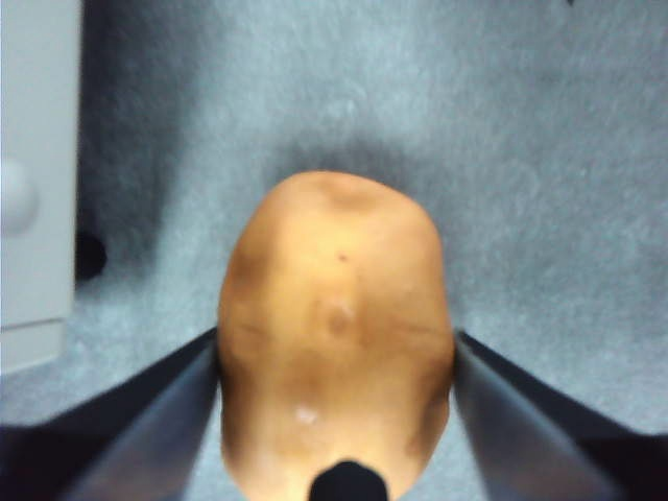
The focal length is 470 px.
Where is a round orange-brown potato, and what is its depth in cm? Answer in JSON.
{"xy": [337, 343], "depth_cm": 9.7}
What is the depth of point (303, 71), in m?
0.170
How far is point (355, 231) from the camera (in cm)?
10.6
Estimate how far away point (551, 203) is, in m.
0.155
